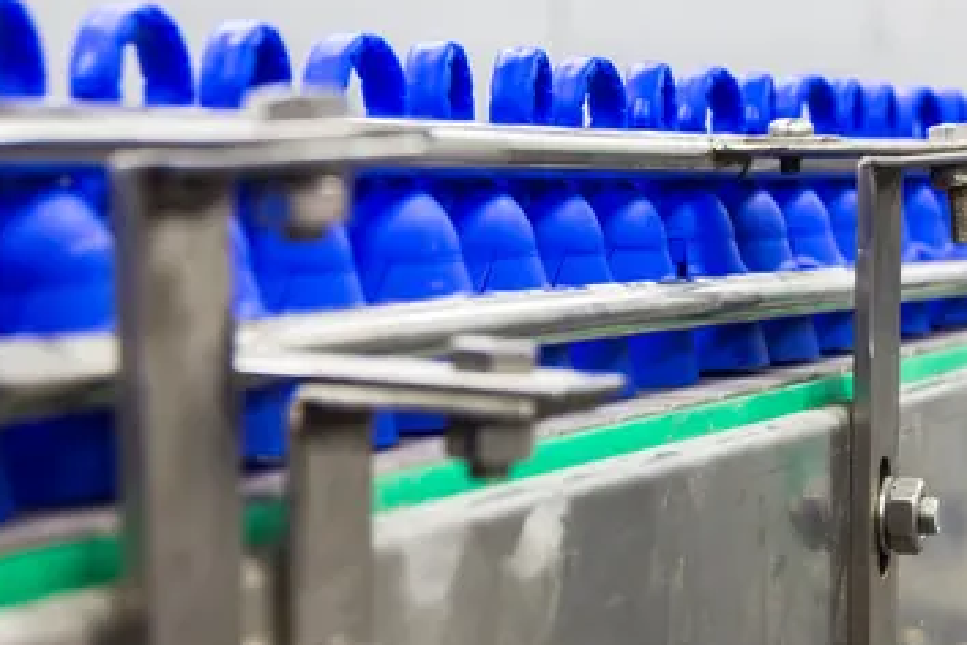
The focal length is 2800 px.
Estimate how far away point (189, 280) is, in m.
0.521
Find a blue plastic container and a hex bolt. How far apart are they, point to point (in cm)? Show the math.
Blue plastic container: pixel (25, 244), depth ≈ 55.7 cm
Hex bolt: pixel (301, 192), depth ≈ 53.3 cm
Difference across the image ≈ 5.9 cm
Depth difference = 55.7 - 53.3 = 2.4 cm
Distance = √(difference across the image² + depth difference²) = √(5.9² + 2.4²) = 6.4 cm
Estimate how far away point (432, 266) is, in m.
0.690
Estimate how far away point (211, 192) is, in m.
0.522
